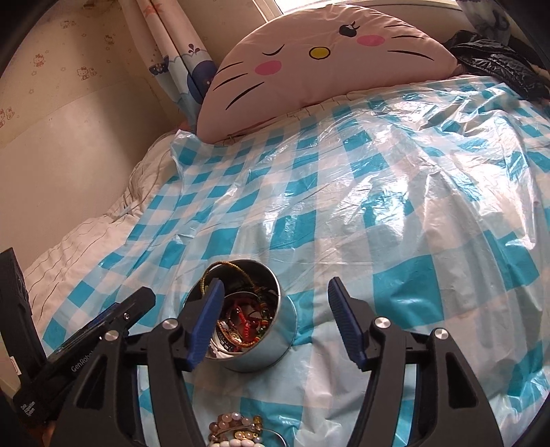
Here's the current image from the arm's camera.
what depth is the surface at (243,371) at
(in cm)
15.5 cm.
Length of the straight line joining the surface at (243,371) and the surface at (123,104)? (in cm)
123.0 cm.
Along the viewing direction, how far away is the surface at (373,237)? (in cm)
19.0 cm.
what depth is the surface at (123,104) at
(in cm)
73.0 cm.
